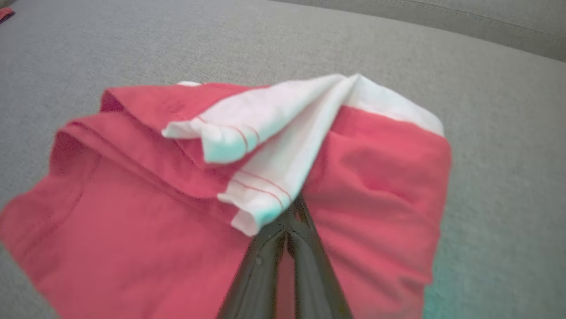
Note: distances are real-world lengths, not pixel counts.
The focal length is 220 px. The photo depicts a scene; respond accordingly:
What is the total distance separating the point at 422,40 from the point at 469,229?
0.562 feet

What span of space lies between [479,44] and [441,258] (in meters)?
0.21

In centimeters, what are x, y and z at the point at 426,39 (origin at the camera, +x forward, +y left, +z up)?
(19.0, -12.9, 12.3)

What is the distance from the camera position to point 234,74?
0.17 meters

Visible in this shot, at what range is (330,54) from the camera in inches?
6.99

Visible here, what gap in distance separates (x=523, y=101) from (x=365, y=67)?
0.12 metres

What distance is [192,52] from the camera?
185 mm

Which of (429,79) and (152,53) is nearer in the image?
(429,79)

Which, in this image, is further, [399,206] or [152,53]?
[152,53]

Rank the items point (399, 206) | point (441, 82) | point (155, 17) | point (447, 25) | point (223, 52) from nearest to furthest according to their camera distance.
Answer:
point (399, 206) < point (441, 82) < point (223, 52) < point (155, 17) < point (447, 25)

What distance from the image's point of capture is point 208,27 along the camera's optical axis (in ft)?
0.68

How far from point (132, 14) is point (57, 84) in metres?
0.12

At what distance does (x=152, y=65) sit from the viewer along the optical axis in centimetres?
17.9

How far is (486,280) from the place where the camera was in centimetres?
9.8

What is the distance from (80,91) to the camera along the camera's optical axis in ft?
0.56

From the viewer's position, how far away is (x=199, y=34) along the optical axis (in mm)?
201

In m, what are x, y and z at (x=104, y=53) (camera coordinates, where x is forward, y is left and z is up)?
(0.195, 0.166, 0.115)

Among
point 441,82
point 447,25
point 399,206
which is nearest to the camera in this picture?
point 399,206

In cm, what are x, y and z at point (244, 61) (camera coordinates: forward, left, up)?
(17.5, 3.1, 9.4)

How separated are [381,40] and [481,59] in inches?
3.30

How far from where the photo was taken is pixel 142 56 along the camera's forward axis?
18.7 cm

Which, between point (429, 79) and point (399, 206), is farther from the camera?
point (429, 79)

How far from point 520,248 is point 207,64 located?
232 mm
